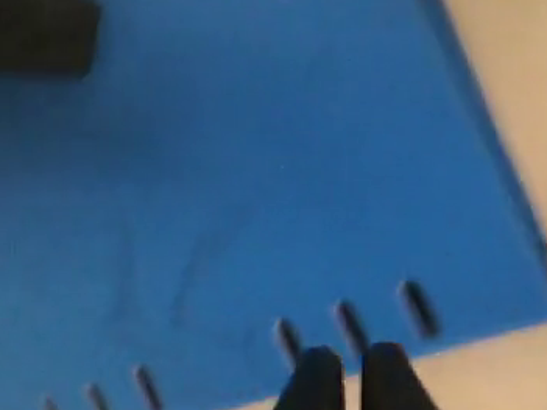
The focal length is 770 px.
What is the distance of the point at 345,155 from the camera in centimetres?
17.7

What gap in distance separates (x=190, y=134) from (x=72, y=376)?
0.085 metres

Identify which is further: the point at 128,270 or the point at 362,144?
the point at 128,270

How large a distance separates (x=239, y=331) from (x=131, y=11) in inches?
3.30

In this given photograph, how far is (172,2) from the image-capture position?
184mm

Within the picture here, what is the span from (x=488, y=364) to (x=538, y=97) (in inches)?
2.67

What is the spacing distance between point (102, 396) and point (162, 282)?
1.77 inches

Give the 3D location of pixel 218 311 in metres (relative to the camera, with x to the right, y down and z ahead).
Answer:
(-0.014, 0.027, 0.201)

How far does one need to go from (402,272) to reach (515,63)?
0.206 ft

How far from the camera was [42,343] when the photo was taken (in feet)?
0.755

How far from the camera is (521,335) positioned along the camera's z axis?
18.3 cm

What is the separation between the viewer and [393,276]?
17.9cm

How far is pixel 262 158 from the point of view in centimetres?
18.5

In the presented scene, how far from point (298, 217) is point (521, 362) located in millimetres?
64

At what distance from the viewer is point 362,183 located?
17.7 centimetres

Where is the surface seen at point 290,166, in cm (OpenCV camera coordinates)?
(0.4, -0.9, 18.3)

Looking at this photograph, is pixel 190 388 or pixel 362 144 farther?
pixel 190 388

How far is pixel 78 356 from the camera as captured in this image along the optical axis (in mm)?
226

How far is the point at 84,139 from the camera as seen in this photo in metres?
0.204

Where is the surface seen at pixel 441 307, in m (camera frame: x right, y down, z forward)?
(0.039, 0.024, 0.177)
